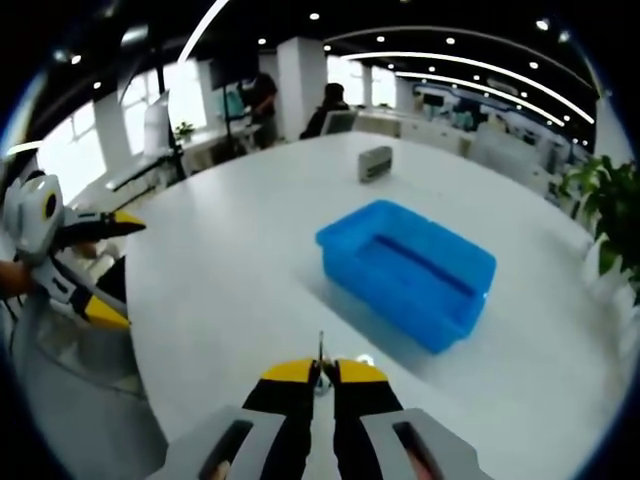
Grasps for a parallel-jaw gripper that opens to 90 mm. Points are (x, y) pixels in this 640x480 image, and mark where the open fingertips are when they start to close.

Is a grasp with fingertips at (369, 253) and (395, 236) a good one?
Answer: No

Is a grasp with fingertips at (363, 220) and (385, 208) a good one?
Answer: No

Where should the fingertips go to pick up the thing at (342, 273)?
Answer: [[446, 307], [474, 354]]

